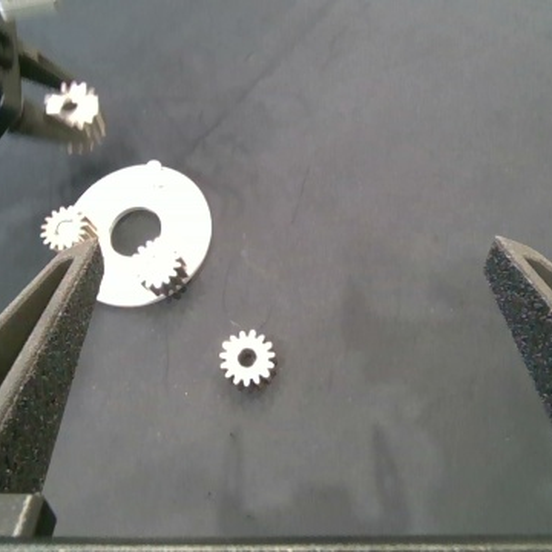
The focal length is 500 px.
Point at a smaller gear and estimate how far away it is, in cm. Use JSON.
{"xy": [247, 354], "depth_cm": 38.6}
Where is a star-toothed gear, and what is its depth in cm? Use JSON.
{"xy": [74, 106], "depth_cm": 43.3}
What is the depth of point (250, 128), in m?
0.476
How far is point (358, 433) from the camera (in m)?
0.366
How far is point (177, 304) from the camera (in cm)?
42.2
